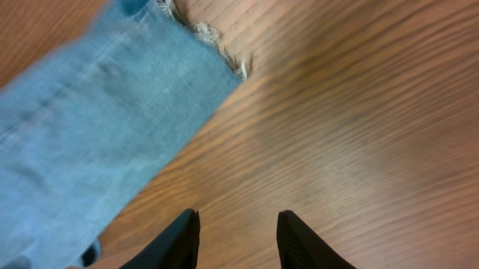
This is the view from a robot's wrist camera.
- fingertip-to-denim at <108, 104> lateral offset: left by 4.9 inches
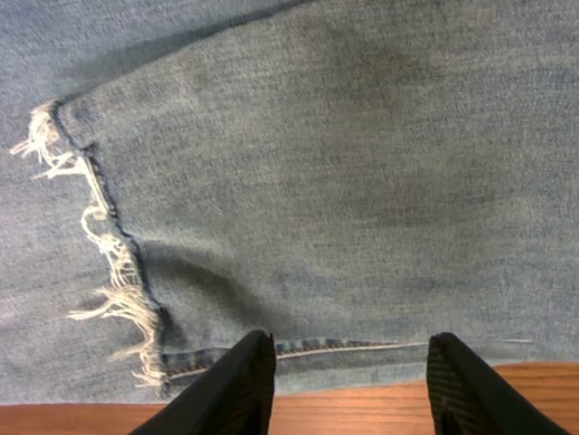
- fingertip-to-denim at <447, 151> lateral offset: right by 1.6 inches
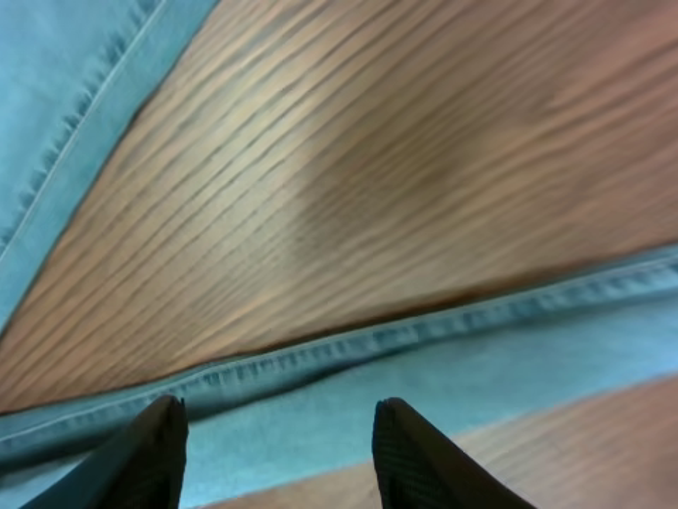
- fingertip-to-denim at <490, 359> lateral offset: right by 5.2 inches
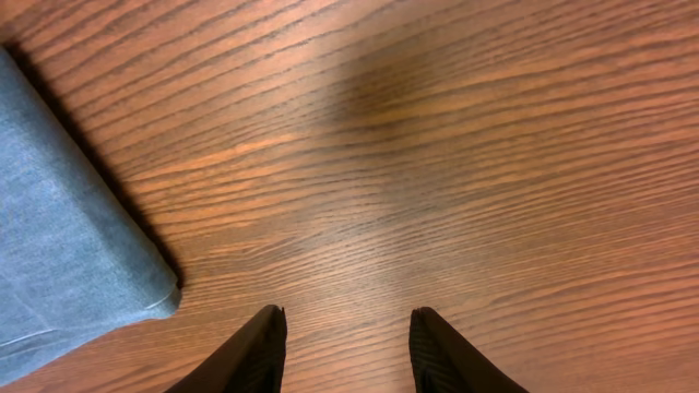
- fingertip-to-denim at <89, 280> lateral offset: left by 6.9 inches
